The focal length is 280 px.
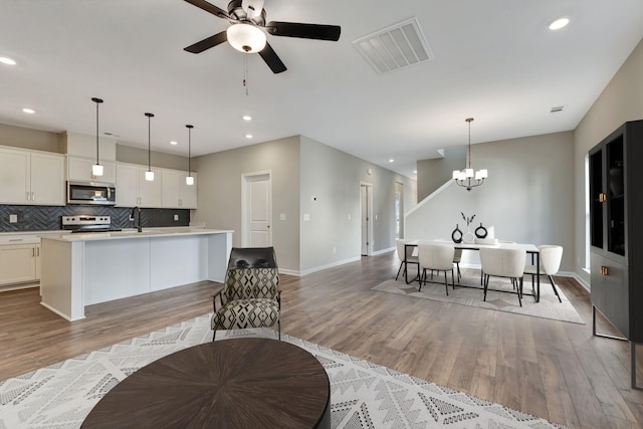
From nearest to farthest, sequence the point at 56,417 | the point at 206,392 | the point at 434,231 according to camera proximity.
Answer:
the point at 206,392
the point at 56,417
the point at 434,231

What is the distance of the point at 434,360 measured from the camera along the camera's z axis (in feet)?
7.70

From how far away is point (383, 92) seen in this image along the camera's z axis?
3.67 metres

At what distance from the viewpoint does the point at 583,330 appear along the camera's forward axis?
2.90m

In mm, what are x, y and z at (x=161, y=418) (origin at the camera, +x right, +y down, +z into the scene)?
(-617, 785, 1081)

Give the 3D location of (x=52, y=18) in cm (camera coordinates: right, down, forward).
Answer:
(-220, -160, 230)

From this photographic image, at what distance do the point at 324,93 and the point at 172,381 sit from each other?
3.46 metres

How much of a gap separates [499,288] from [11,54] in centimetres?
677

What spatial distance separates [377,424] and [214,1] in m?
3.08

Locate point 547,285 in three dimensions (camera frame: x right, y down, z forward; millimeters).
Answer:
(3820, 1208, 4758)

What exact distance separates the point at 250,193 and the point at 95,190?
3.02 meters

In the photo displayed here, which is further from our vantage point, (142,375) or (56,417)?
(56,417)

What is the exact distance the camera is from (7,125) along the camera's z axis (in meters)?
4.91

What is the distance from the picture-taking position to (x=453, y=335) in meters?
2.84

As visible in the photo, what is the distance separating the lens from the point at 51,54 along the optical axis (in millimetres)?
2801

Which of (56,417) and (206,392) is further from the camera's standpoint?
(56,417)

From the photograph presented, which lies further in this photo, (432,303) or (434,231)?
(434,231)

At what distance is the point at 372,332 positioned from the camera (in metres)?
2.91

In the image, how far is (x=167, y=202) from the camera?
6859 mm

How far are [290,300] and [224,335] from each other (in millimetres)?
1218

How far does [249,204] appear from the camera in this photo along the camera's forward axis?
6.45 meters

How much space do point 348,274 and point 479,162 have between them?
3.87 meters

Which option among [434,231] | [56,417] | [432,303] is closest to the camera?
[56,417]
